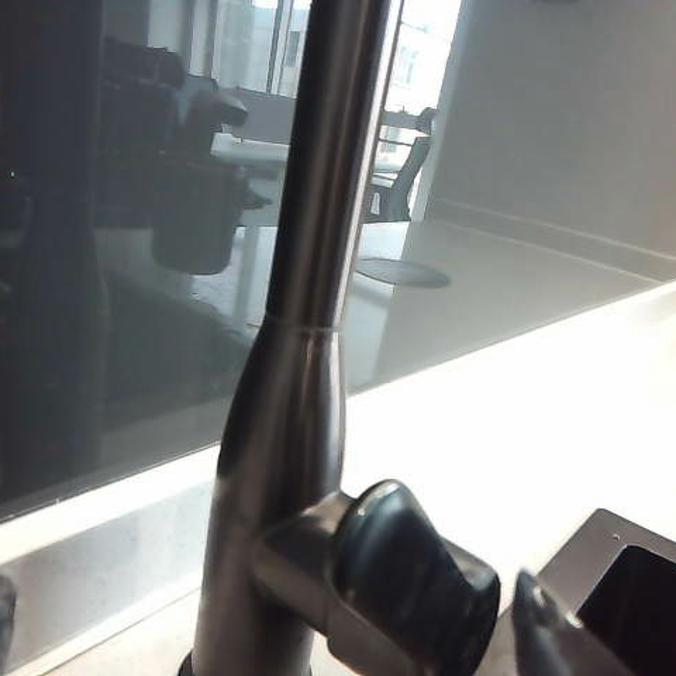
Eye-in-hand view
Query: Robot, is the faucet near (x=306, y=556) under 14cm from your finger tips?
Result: Yes
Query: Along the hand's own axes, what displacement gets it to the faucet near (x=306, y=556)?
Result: 0.4cm right, 6.5cm down, 6.6cm forward
